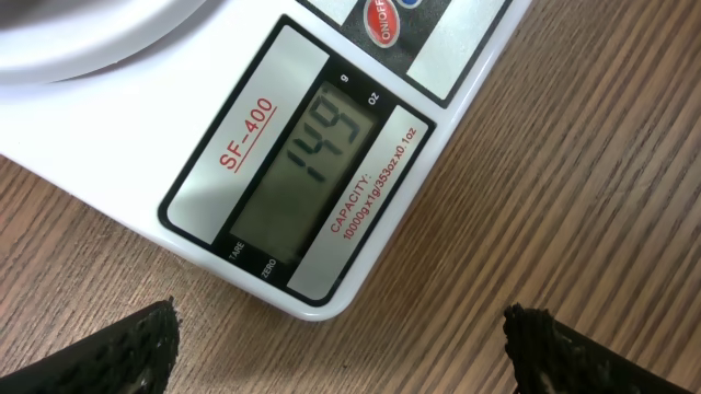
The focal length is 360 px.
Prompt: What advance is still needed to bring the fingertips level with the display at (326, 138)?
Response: 1.2 in.

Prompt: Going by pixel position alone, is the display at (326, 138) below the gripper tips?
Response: No.

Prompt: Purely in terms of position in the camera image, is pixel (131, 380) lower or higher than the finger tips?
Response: Lower.

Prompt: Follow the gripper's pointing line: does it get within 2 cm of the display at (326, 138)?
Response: No.

